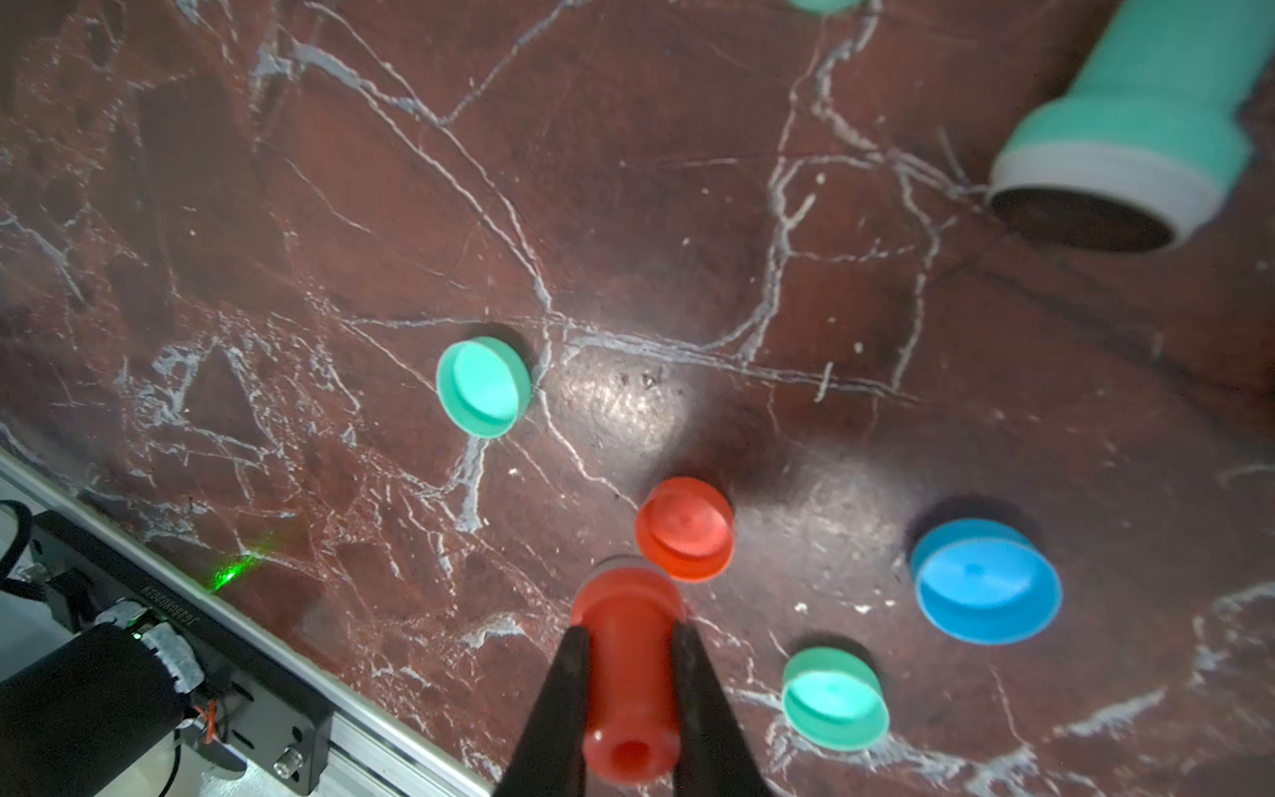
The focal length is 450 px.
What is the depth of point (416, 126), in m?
0.115
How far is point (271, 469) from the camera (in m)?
0.179
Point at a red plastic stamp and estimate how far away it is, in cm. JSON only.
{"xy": [630, 689], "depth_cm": 7.7}
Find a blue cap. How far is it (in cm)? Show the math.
Pixel: (987, 580)
Opposite edges: (973, 520), (1001, 644)
Size in pixels = √((1001 − 973)² + (644 − 520)²) = 127 px
Physical size ≈ 2.8 cm
Depth = focal length × physical size ÷ size in pixels = 450 × 2.8 ÷ 127 = 9.9 cm
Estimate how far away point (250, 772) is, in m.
0.270
